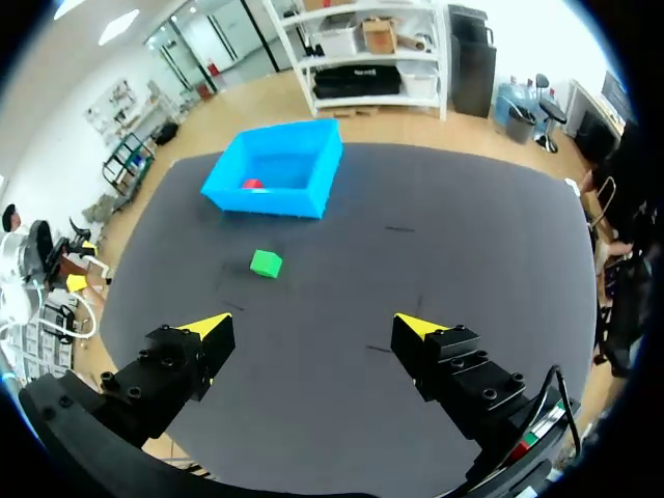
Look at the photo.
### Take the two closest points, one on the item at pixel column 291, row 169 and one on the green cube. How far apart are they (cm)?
6.7

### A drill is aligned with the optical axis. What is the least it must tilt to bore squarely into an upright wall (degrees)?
62

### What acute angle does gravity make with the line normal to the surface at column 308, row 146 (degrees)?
79

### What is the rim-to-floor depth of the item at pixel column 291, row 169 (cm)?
7.0

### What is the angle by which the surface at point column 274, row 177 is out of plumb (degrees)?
88

